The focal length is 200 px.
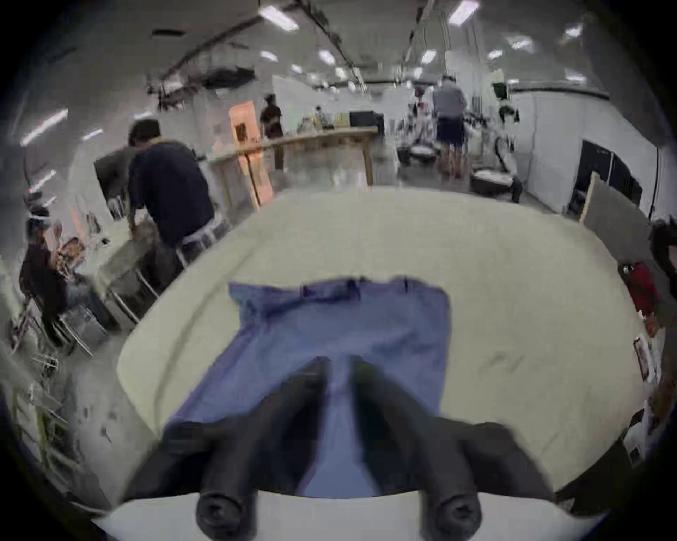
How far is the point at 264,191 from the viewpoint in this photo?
2799 mm

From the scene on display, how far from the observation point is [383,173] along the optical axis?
9.030 feet

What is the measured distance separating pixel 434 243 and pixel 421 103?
3.461 meters

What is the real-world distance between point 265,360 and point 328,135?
171.0cm

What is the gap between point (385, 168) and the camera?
3019 millimetres

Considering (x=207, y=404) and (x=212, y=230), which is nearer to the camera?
(x=207, y=404)

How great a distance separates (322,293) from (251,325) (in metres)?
0.158

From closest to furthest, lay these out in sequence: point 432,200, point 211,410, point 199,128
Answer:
point 211,410 < point 432,200 < point 199,128

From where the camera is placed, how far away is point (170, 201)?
0.704m

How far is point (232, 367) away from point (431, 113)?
393.0 cm

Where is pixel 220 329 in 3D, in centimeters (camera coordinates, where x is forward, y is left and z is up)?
(36.9, 25.3, -12.5)

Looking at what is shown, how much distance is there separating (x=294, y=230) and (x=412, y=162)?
11.080 feet

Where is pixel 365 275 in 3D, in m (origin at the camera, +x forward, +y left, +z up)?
(0.454, -0.060, -0.010)

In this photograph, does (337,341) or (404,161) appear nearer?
(337,341)

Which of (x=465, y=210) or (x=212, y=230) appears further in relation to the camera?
(x=212, y=230)

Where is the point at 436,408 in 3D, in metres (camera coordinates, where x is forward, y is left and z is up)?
(0.223, -0.141, -0.199)

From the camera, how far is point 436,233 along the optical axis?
1.843 ft

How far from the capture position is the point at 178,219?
775mm

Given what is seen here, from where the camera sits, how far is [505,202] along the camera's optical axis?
739mm

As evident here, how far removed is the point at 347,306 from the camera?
1.250 feet

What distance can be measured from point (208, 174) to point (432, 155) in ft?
11.192

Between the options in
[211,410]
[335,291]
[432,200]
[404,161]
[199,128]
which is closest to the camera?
[211,410]

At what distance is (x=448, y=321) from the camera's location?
1.071 feet
